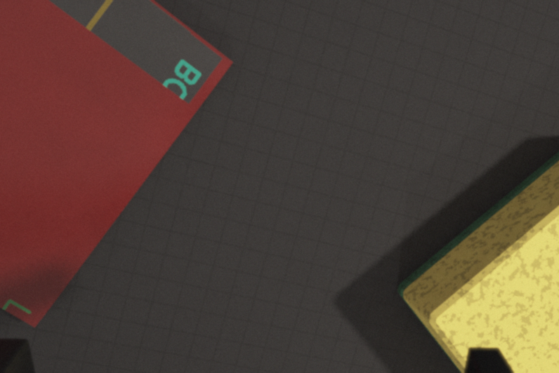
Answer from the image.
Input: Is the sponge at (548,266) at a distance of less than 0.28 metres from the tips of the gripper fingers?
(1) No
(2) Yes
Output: 2
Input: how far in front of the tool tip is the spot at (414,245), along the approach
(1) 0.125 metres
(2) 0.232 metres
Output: 1
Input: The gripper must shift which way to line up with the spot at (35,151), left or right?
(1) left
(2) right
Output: 1
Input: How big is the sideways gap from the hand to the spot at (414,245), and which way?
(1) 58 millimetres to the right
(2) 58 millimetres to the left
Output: 1
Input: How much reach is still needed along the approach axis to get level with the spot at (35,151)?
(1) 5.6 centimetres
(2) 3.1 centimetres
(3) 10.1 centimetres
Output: 3
